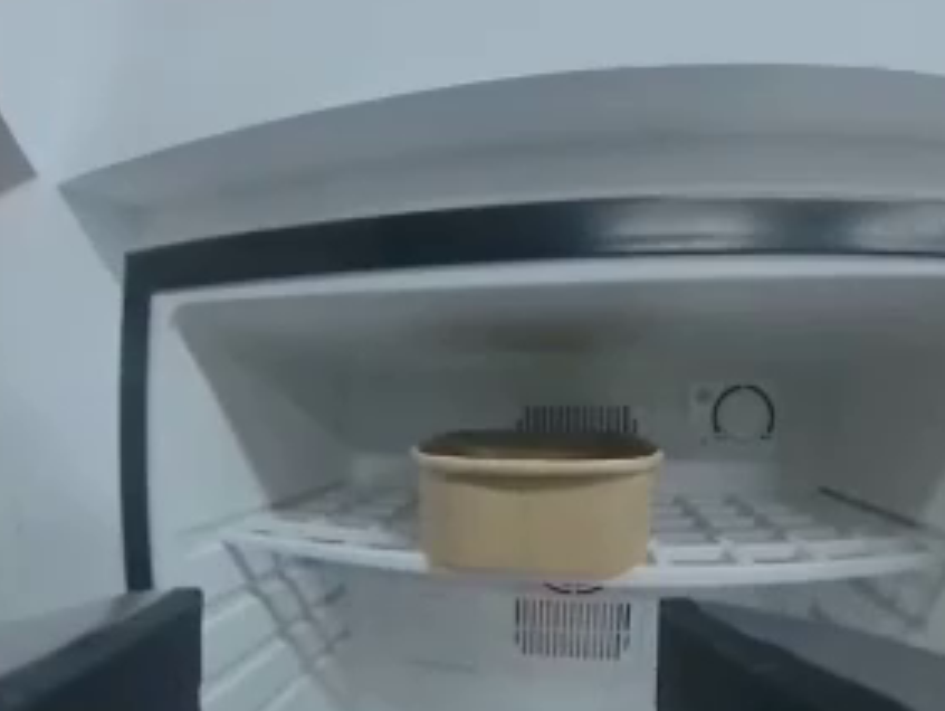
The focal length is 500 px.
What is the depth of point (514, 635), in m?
0.368
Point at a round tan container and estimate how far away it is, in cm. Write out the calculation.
Position in the image: (534, 504)
Opposite edges: (422, 500), (649, 508)
Apparent size = sqrt((649 - 422)**2 + (508 - 500)**2) = 227 px
Physical size ~ 9.1 cm
Distance from the camera = focal length * physical size / apparent size = 500 * 9.1 / 227 = 20.0 cm
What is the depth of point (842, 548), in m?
0.170
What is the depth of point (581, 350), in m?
0.350
